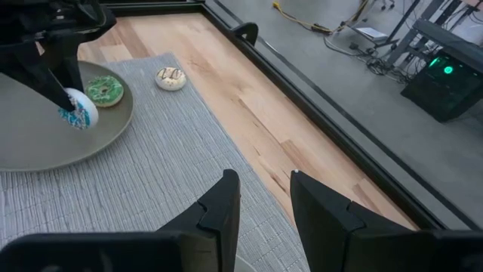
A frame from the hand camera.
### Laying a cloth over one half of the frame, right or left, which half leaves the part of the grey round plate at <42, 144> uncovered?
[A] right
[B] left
[A] right

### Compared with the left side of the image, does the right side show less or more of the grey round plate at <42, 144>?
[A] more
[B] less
[B] less

